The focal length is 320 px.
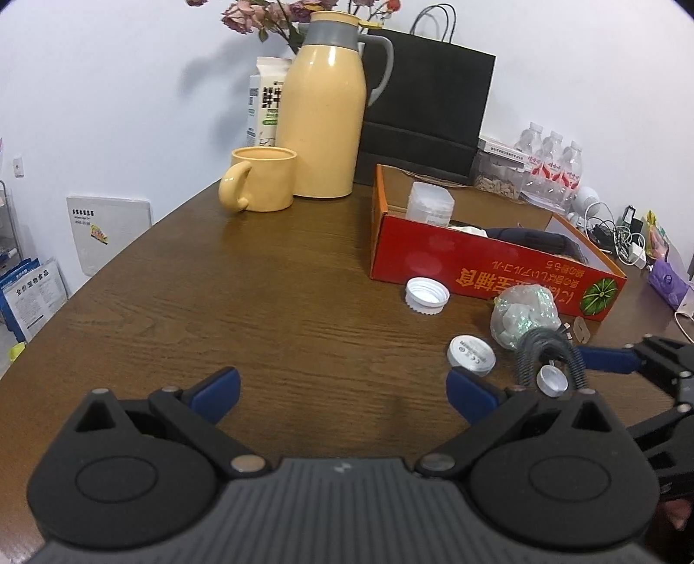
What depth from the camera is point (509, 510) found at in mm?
41

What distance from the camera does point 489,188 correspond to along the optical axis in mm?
582

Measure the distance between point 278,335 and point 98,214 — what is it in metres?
0.996

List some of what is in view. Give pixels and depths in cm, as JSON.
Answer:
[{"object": "crumpled plastic bag", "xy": [522, 318], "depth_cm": 23.7}, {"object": "black paper bag", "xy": [425, 109], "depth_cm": 53.4}, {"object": "yellow thermos jug", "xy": [323, 113], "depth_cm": 42.5}, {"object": "small silver cap", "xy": [553, 382], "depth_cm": 19.2}, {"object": "red cardboard box", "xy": [476, 269], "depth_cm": 30.1}, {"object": "white ribbed cap", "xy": [427, 294], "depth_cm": 28.5}]

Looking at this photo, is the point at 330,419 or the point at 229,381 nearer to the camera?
the point at 229,381

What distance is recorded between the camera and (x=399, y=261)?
1.001 ft

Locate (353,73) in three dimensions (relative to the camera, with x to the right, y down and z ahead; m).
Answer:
(0.013, -0.325, 0.412)

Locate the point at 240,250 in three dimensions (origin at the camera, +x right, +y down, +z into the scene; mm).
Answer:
(-112, -42, 336)

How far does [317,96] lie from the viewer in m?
0.409

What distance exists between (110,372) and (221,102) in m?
0.702

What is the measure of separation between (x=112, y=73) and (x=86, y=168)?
0.325 m

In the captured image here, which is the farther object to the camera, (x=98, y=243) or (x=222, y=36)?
(x=98, y=243)

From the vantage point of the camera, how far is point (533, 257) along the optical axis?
0.937 ft

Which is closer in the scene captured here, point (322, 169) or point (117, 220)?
point (322, 169)

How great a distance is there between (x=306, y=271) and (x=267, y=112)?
35.6cm

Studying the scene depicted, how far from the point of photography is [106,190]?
2.565 ft

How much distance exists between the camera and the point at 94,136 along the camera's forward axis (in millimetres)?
684

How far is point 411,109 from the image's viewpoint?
0.538 meters
